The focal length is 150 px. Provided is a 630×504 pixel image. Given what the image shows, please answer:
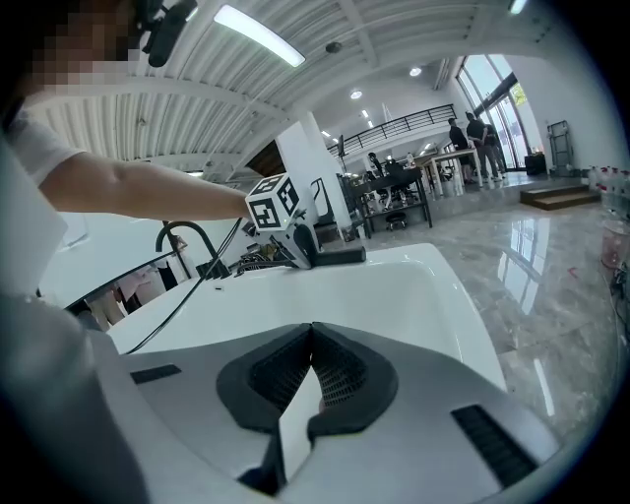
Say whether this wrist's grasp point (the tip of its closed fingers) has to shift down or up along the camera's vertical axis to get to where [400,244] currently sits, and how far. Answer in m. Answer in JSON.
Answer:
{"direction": "up", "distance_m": 0.115}

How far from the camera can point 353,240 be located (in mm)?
2624

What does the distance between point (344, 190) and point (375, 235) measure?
1439mm

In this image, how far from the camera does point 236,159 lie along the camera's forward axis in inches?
138.12

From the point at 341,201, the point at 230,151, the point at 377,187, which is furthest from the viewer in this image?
the point at 230,151

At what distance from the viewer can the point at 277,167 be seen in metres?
4.25

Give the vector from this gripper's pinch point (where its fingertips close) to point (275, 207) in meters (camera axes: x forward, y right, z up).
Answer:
(0.114, -0.049, 0.118)

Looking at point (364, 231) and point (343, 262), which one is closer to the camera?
point (343, 262)

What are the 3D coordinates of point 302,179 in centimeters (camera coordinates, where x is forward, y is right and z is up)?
(343.8, -21.5, 170.7)

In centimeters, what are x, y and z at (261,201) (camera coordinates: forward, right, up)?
(21.9, -7.8, 7.5)

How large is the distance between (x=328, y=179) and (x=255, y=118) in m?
2.02

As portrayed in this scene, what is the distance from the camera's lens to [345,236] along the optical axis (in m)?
2.73

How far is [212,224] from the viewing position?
14.042 feet

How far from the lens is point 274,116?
2315 mm

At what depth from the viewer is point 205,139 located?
2270 mm

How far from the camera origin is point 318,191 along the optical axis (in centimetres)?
330.1

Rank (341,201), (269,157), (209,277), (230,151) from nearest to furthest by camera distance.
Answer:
(209,277) < (341,201) < (230,151) < (269,157)

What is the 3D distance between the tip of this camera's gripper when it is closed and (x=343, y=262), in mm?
221

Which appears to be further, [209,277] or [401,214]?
[401,214]

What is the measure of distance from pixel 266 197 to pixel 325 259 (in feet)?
0.61

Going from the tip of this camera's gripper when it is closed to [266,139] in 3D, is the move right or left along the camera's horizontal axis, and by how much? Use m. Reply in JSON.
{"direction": "left", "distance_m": 1.041}

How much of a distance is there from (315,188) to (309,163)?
84.7 centimetres

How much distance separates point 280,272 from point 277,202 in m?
0.23

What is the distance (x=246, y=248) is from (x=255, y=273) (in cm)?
505.5

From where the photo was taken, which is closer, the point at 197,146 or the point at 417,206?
the point at 417,206

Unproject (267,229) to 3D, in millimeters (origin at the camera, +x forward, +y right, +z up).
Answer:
(253, -77, 34)

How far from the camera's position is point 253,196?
8.54 inches
